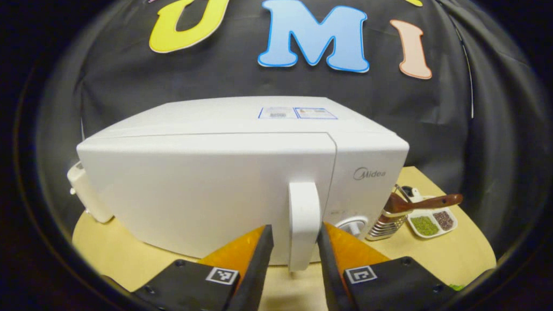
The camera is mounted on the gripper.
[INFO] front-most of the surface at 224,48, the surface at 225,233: surface at 225,233
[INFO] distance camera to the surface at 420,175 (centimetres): 45.0
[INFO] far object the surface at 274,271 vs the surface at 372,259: surface at 274,271
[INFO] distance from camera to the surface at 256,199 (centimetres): 14.4
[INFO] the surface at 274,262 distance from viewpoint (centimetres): 22.2
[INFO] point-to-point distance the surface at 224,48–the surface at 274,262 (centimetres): 60.1
